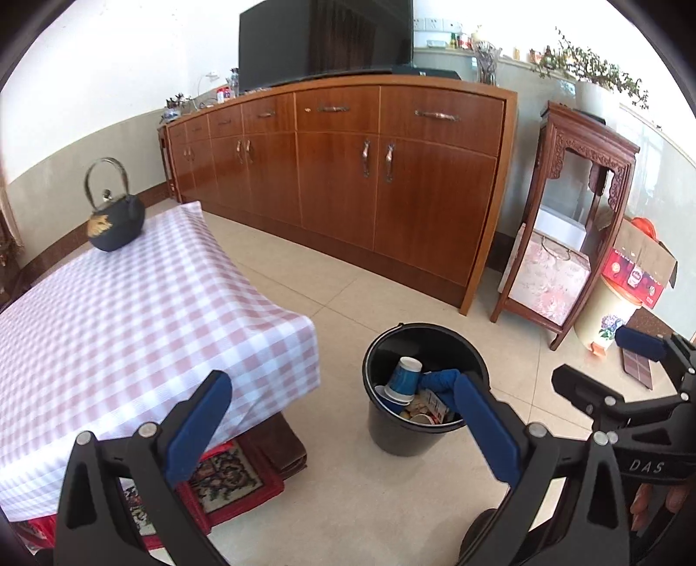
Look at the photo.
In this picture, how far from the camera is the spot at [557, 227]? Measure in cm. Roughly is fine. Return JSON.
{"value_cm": 69}

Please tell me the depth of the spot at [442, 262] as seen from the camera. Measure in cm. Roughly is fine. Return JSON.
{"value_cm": 86}

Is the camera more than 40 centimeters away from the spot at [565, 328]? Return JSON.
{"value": true}

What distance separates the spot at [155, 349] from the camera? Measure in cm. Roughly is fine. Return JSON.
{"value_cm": 21}

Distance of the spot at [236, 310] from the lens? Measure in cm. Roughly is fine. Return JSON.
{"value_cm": 25}

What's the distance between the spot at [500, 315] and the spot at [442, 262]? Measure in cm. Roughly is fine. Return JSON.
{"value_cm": 33}

